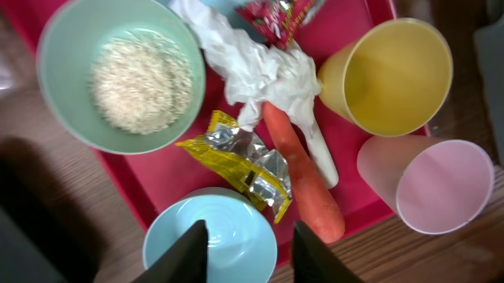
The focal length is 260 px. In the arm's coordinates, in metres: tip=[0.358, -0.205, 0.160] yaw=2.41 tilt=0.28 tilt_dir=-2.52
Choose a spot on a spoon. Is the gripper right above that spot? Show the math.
Spoon: at (319, 149)
Spot straight below the gripper: (241, 150)
Error right in the picture ≈ 0.076 m
Error up in the picture ≈ -0.002 m
Picture right, in the arm's axes = (cos(yaw), sin(yaw)) = (cos(2.41), sin(2.41)) = (-0.744, 0.668)
Picture up, in the arm's axes = (-sin(yaw), cos(yaw)) = (-0.668, -0.744)
Move = error right · picture right + error up · picture up = 0.076 · (-0.744, 0.668) + (-0.002) · (-0.668, -0.744) = (-0.055, 0.052) m
New position = tip + move = (0.358, -0.205) + (-0.055, 0.052) = (0.303, -0.153) m
Distance to move = √((-0.055)² + 0.052²) = 0.076 m
Lined up (within 0.02 m)? 0.076 ≥ 0.02, so no
